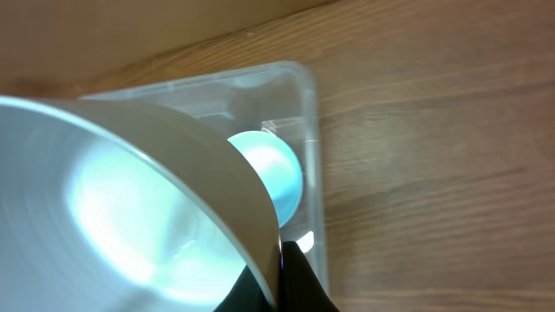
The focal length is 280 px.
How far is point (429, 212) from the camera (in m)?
0.318
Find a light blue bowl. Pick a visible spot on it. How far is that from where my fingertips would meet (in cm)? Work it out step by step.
Where the fingertips would meet: at (274, 258), depth ≈ 9.5 cm
Light blue bowl: at (270, 156), depth ≈ 34.2 cm
Ahead = object depth - fingertip depth = 34.2 - 9.5 = 24.7 cm
Right of the fingertips ≈ -0.5 cm
Down from the fingertips ≈ -3.3 cm
Straight-line distance = √(ahead² + right² + down²) = √(24.7² + (-0.5)² + (-3.3)²) = 24.9 cm
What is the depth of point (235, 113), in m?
0.389
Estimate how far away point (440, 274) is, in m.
0.308
